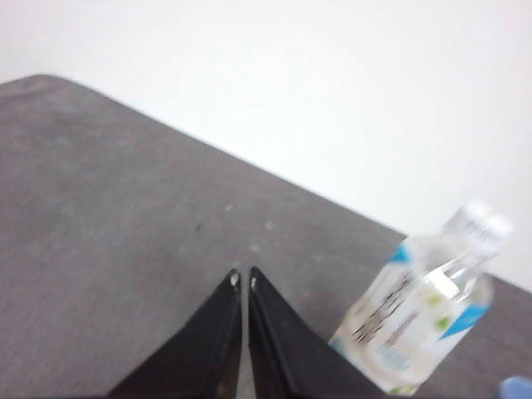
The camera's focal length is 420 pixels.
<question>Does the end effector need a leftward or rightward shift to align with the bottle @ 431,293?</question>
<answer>right</answer>
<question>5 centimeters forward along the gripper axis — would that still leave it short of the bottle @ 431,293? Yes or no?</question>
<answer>yes</answer>
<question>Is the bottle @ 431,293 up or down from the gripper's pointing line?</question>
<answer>down</answer>
